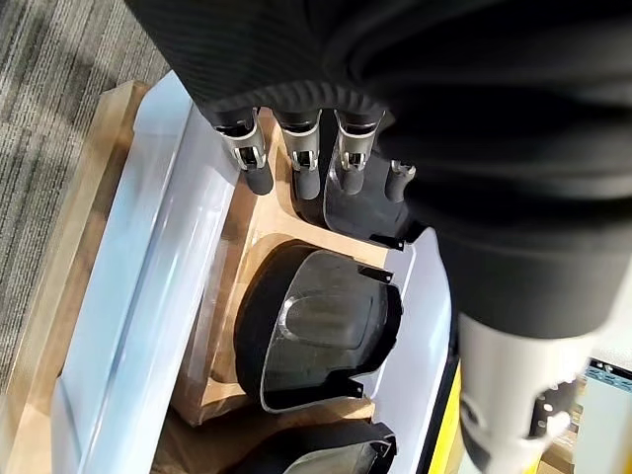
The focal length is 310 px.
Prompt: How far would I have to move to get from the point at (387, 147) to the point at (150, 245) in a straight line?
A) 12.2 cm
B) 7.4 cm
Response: A) 12.2 cm

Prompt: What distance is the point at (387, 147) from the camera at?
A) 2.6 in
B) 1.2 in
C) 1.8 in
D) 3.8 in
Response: A) 2.6 in

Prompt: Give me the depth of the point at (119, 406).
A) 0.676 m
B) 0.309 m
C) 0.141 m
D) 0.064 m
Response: C) 0.141 m

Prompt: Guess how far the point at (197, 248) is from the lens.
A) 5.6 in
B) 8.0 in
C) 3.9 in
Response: A) 5.6 in

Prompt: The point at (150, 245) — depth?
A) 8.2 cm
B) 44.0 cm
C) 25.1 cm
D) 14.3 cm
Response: D) 14.3 cm

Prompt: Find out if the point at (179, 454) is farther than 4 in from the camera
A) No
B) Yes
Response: B) Yes

